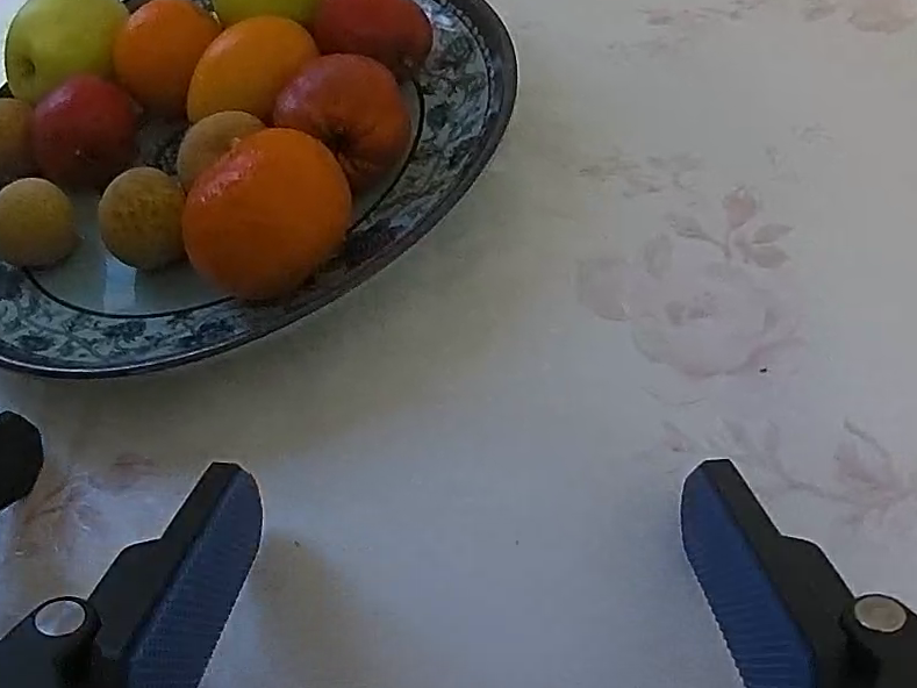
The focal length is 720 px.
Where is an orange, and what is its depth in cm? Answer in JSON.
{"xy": [270, 209], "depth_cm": 12.9}
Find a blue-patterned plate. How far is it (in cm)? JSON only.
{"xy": [81, 319], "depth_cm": 15.0}
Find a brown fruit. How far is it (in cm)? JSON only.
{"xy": [140, 209], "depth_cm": 14.7}
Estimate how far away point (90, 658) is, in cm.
6.5
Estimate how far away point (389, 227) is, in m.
0.156
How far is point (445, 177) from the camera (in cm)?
16.1
